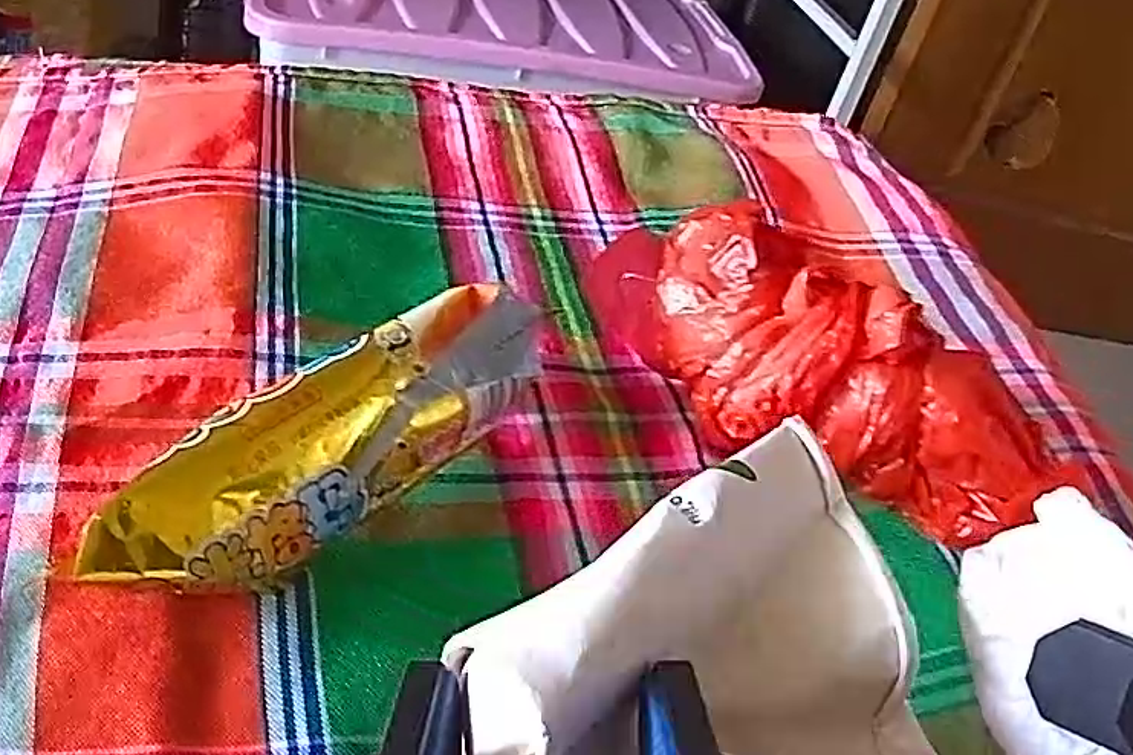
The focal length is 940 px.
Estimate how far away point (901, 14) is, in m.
1.015
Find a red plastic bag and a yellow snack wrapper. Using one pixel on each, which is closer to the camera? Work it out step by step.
Red plastic bag: at (765, 332), depth ≈ 20.7 cm
Yellow snack wrapper: at (289, 469), depth ≈ 16.5 cm
Depths: 16.5 < 20.7
Closer to the camera: yellow snack wrapper
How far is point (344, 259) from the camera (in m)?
0.241
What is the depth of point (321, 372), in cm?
17.6
